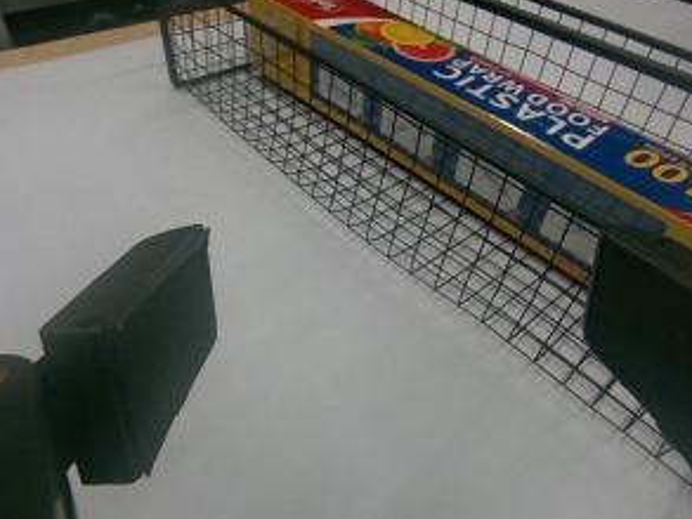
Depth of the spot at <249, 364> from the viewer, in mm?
~193 millimeters
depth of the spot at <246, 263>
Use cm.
~23.2 centimeters
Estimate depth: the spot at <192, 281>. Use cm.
~9.3 centimeters
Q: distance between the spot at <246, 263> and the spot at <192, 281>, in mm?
~140 millimeters
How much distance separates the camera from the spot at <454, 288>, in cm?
~22.9 centimeters
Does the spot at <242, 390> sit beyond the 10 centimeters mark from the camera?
Yep
